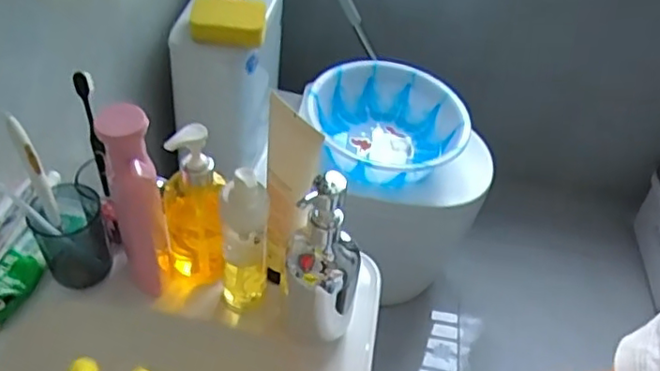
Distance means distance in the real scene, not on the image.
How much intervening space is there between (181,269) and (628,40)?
127.1 cm

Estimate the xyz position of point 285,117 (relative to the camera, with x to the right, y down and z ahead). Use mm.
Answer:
(-40, -61, 566)

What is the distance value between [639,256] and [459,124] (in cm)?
75.5

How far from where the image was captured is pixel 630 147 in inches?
66.09

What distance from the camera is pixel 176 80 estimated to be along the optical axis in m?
1.15

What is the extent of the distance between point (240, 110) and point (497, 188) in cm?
82.1

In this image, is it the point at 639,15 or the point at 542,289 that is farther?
the point at 542,289

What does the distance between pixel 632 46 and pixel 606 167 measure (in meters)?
0.35

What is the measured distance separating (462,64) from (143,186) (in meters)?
1.37

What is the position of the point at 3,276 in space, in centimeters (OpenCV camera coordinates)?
(-32.9, 9.2, 63.4)

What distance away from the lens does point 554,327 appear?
64.97 inches

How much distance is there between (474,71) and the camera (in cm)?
177.4

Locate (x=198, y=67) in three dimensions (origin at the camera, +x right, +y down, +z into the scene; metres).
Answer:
(-0.234, -0.209, 1.117)

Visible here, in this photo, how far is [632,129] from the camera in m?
1.65

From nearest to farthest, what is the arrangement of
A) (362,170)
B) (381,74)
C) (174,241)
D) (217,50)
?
(174,241) → (217,50) → (362,170) → (381,74)

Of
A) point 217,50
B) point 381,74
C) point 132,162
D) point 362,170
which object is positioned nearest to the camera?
point 132,162

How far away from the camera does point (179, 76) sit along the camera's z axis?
114.4 cm

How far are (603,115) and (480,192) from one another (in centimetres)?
55.6

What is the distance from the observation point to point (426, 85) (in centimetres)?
136.0

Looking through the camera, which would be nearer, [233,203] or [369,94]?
[233,203]

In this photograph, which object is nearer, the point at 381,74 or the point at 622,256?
the point at 381,74

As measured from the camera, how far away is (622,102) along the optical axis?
5.315ft

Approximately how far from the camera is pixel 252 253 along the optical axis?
606mm
